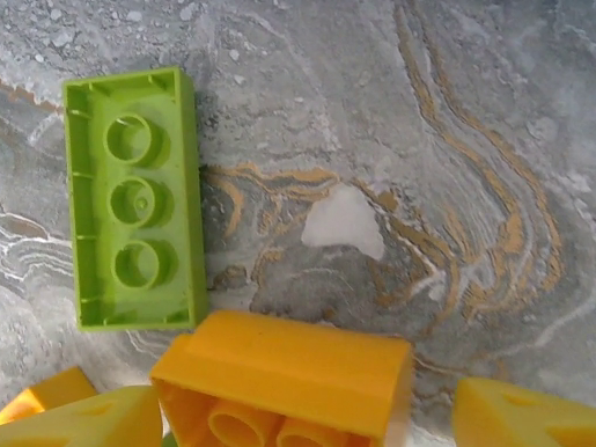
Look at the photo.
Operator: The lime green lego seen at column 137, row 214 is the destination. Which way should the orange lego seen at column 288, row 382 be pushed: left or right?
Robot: left
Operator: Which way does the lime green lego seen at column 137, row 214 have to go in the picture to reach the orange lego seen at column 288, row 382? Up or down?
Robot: down
